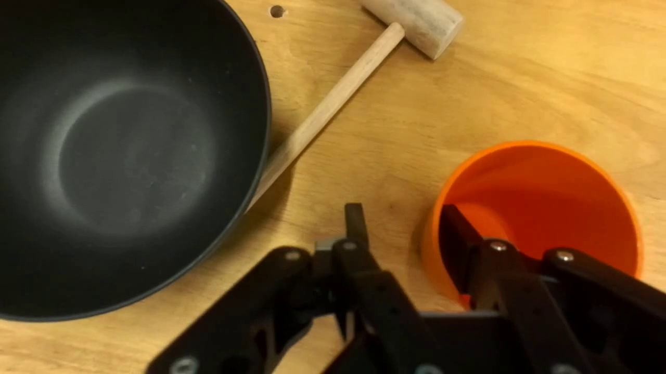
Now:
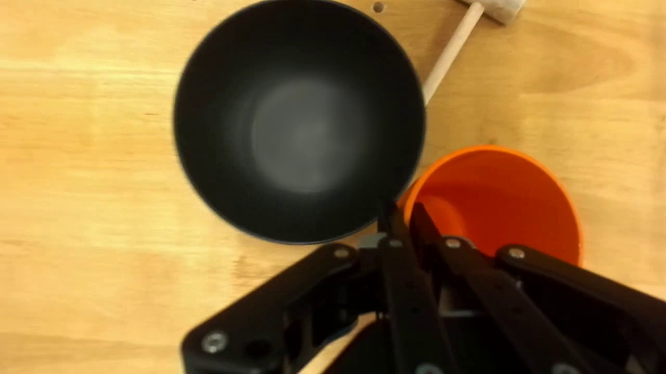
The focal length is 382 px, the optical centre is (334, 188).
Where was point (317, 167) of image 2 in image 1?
[143, 201]
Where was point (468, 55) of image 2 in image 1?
[380, 89]
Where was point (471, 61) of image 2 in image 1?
[382, 97]
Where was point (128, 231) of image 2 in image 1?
out of view
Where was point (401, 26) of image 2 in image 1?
[301, 39]
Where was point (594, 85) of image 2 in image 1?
hidden
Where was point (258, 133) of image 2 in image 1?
[72, 141]
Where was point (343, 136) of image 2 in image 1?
[190, 164]
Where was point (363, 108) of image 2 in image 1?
[223, 130]
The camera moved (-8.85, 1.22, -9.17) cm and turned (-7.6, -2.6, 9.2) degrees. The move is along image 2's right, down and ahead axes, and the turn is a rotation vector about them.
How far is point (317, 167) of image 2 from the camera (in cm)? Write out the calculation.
Match in image 1: (143, 201)
Lens distortion: small
Without the rotation = (143, 201) rotated by (7.6, 2.6, -9.2) degrees = (165, 179)
Disparity in x = 165 − 317 = -152 px
Pixels from centre = 165 − 334 = -169 px
Depth = (focal length × move right − pixels from centre × move ahead) / disparity = (382 × (-8.85) − (-169) × (-9.17)) / (-152) = (-3380.7 − 1549.73) / (-152) = -4930.43 / (-152) = 32.4 cm
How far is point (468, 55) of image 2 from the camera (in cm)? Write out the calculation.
Match in image 1: (380, 89)
Lens distortion: small
Without the rotation = (380, 89) rotated by (7.6, 2.6, -9.2) degrees = (379, 24)
Disparity in x = 379 − 468 = -89 px
Pixels from centre = 379 − 334 = 45 px
Depth = (focal length × move right − pixels from centre × move ahead) / disparity = (382 × (-8.85) − 45 × (-9.17)) / (-89) = (-3380.7 − (-412.65)) / (-89) = -2968.05 / (-89) = 33.3 cm
